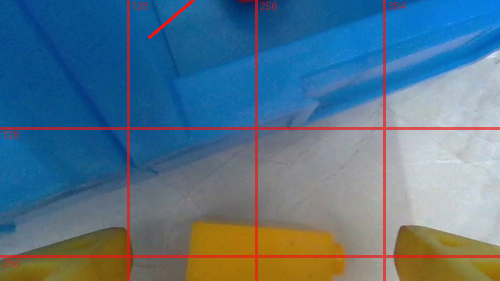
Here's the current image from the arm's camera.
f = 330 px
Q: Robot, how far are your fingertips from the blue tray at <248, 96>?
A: Approximately 1.9 inches
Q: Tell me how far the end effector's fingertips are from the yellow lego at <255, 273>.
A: Approximately 0.4 inches
